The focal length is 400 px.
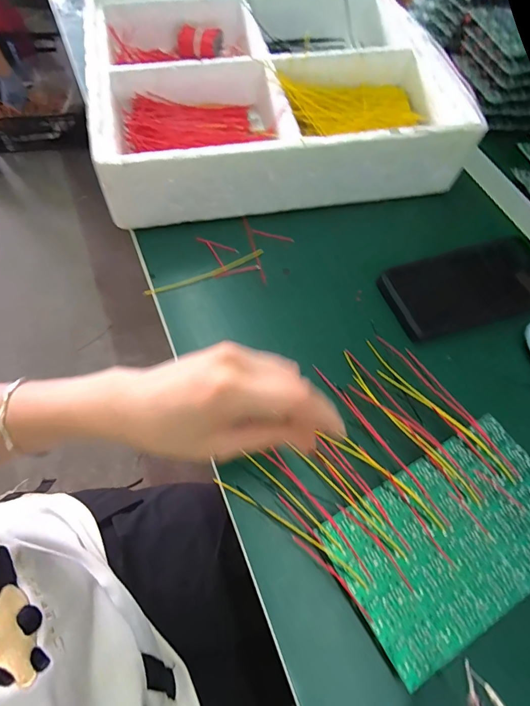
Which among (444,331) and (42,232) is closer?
(444,331)

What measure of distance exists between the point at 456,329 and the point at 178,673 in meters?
0.407

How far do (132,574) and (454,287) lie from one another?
403 mm

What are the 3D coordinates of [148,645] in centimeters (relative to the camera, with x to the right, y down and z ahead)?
(-10.1, 25.3, 32.9)

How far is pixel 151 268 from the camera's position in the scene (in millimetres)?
433

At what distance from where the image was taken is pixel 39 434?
0.267 m

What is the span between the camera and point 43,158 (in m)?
1.640

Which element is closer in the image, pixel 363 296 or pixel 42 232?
pixel 363 296

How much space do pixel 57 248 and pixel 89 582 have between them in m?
1.471

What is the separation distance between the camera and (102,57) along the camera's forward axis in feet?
1.382

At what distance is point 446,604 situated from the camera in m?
0.265

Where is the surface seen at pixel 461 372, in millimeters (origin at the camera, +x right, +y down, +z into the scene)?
(174, 18, 365)

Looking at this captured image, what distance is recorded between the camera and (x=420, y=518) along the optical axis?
0.949ft

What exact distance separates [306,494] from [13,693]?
19.6 cm

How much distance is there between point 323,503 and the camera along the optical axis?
287 mm

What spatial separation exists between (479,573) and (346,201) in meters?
0.362

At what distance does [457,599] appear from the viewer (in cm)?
26.7

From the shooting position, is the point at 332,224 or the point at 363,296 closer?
the point at 363,296

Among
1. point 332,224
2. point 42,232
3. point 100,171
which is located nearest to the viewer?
point 100,171

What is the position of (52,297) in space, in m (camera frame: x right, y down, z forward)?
(-0.809, -0.209, 1.456)

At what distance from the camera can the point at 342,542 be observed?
0.902 ft

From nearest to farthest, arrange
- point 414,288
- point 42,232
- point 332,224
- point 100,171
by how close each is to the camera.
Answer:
point 100,171 < point 414,288 < point 332,224 < point 42,232

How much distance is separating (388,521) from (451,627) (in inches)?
2.76
